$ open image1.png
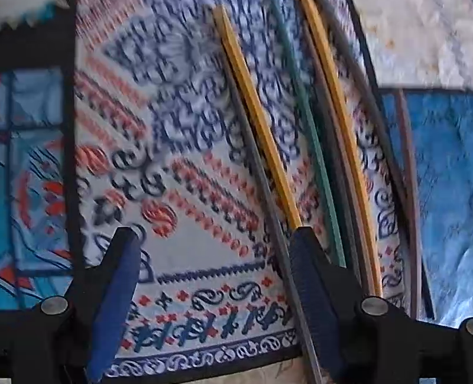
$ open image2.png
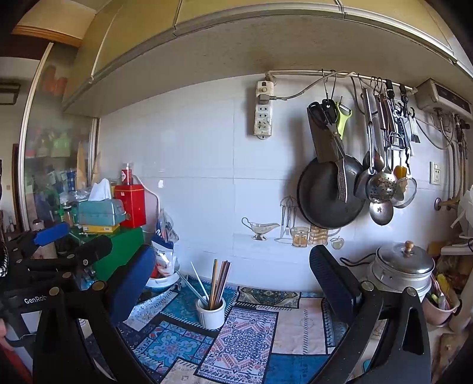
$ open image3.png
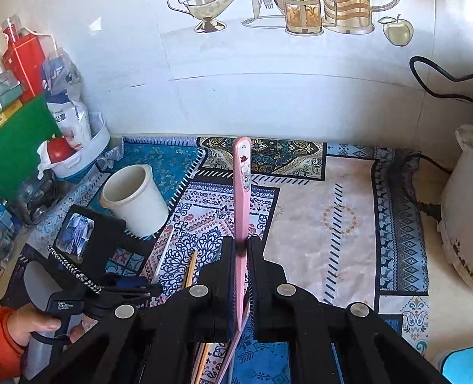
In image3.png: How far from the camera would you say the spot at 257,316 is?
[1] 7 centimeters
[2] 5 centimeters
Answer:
[1] 7 centimeters
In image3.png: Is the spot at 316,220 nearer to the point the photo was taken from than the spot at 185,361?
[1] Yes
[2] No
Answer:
[2] No
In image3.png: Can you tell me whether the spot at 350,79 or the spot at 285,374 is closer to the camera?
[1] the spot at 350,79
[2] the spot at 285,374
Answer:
[2] the spot at 285,374
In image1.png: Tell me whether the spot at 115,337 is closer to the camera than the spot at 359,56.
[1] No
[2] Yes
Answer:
[2] Yes
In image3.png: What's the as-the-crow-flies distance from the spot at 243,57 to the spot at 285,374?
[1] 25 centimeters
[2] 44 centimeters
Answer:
[2] 44 centimeters
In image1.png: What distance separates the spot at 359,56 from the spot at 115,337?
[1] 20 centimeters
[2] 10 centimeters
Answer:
[1] 20 centimeters
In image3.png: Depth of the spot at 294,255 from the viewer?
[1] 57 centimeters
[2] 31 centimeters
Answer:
[2] 31 centimeters
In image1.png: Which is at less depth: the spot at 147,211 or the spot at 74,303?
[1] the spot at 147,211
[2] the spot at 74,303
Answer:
[2] the spot at 74,303
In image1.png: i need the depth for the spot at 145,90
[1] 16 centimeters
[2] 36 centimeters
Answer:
[1] 16 centimeters
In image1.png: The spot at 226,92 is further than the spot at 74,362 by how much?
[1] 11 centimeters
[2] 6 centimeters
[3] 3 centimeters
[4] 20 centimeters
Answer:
[1] 11 centimeters
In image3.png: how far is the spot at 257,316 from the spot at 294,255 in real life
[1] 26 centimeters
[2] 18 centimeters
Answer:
[1] 26 centimeters
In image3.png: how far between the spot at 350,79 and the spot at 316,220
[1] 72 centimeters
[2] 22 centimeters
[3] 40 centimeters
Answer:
[2] 22 centimeters
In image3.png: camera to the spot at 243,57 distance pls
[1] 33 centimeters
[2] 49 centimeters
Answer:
[1] 33 centimeters
